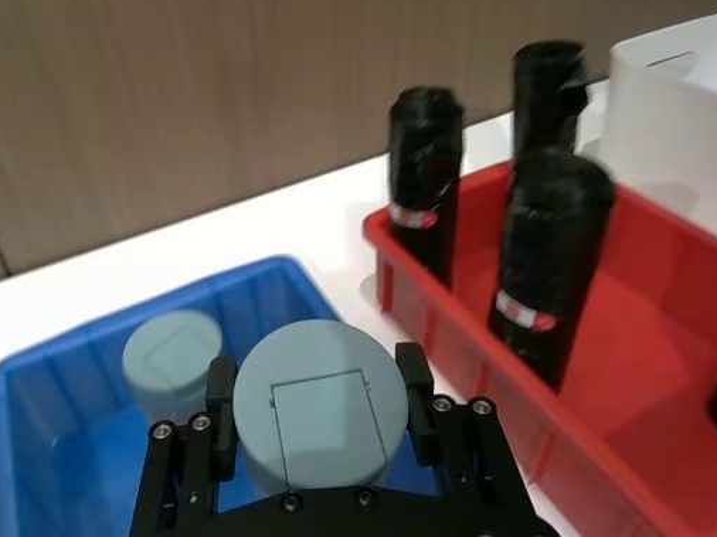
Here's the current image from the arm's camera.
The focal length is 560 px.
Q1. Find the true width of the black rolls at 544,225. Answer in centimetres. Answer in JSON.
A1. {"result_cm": 3.8}

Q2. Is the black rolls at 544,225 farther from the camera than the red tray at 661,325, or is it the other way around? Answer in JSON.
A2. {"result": "red tray"}

